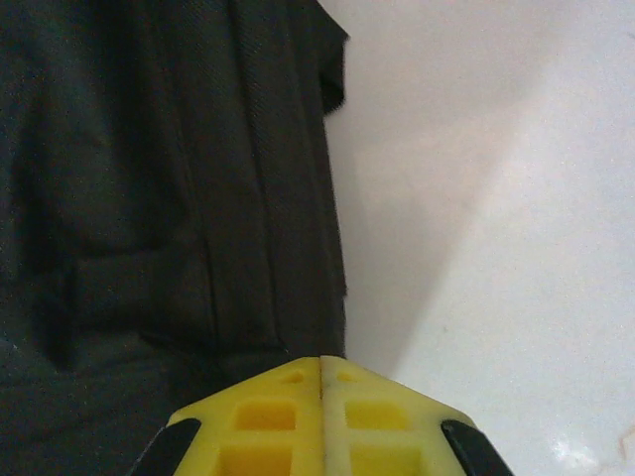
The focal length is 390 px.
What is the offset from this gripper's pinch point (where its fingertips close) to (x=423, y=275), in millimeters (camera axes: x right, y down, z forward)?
(52, -15, 98)

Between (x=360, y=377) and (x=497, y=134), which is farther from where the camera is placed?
(x=497, y=134)

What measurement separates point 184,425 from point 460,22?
0.20 metres

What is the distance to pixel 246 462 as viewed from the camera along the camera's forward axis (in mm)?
60

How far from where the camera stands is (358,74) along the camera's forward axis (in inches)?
7.70

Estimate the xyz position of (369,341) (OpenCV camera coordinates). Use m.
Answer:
(0.027, 0.053, 0.198)

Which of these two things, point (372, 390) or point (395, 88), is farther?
point (395, 88)

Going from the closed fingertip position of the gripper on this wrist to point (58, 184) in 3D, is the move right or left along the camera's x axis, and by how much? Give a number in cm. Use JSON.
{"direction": "left", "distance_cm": 13.0}

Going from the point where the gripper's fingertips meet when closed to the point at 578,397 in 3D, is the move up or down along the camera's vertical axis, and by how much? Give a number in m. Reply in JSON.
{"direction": "down", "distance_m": 0.041}

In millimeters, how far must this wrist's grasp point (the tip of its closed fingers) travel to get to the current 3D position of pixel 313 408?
27

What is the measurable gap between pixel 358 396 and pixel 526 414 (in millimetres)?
156

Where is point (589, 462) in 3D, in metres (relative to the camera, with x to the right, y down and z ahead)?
(0.128, 0.105, 0.180)

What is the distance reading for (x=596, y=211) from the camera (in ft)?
0.58

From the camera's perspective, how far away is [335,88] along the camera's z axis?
0.644 feet

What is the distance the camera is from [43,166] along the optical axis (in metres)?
0.19

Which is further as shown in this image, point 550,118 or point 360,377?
point 550,118

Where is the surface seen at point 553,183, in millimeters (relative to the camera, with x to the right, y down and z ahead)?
(111, -25, 180)

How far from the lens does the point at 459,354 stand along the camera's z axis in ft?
0.62

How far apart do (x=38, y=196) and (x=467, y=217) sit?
21.2 cm

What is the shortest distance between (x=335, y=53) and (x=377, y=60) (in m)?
0.02

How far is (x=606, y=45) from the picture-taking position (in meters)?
0.17

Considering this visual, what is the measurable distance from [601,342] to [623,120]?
0.10 metres

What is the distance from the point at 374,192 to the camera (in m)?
0.20

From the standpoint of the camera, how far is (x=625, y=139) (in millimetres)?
174

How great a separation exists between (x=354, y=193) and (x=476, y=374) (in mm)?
107
